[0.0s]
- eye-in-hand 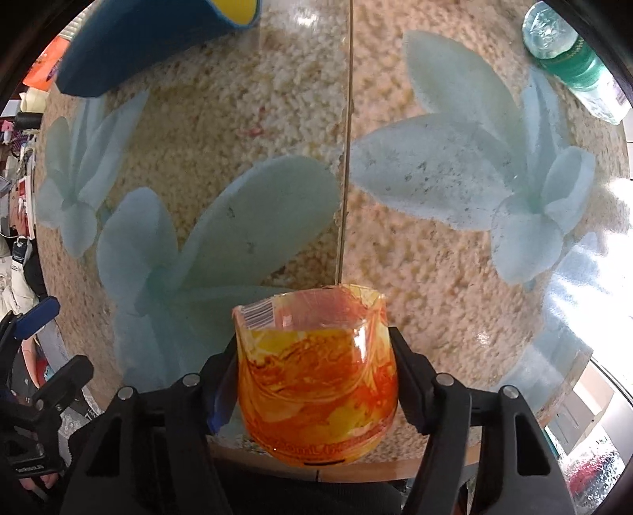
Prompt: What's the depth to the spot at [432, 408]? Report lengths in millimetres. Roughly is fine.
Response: 61

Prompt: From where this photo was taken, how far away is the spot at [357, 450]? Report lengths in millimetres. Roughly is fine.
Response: 67

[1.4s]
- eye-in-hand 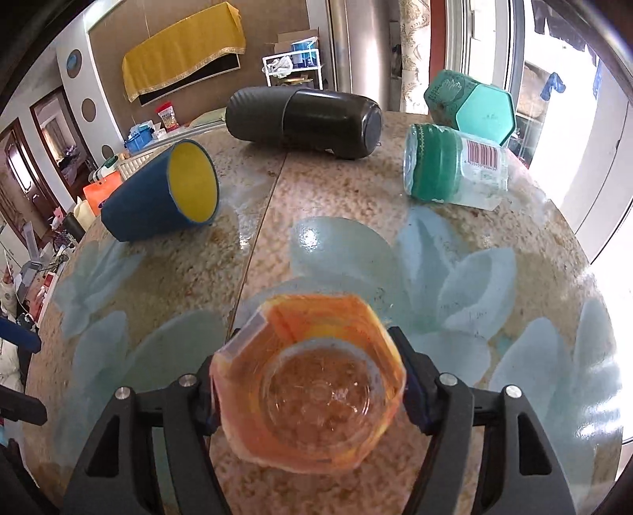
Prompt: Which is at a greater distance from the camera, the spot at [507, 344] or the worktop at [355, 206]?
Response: worktop at [355, 206]

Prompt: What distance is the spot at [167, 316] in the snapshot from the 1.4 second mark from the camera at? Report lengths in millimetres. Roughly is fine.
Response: 148

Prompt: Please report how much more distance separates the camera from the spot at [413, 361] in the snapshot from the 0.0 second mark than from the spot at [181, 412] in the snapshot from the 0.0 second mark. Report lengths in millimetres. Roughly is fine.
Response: 29

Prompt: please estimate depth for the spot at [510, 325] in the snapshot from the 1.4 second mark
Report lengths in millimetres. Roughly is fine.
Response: 115

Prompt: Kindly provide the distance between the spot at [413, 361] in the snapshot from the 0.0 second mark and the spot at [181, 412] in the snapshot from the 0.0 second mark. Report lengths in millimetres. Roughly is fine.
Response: 84

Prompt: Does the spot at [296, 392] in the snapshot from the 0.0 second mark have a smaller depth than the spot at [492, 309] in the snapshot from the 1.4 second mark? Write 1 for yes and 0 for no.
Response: 1

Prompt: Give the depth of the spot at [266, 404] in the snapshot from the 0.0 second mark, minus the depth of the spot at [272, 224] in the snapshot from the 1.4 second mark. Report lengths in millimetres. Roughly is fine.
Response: -118

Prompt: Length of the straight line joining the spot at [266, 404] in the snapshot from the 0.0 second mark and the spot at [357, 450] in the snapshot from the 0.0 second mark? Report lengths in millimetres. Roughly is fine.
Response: 37

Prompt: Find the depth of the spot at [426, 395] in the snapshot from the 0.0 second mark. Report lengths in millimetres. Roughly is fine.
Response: 66

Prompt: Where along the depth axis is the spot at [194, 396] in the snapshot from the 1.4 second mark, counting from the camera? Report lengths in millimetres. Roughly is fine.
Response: 68

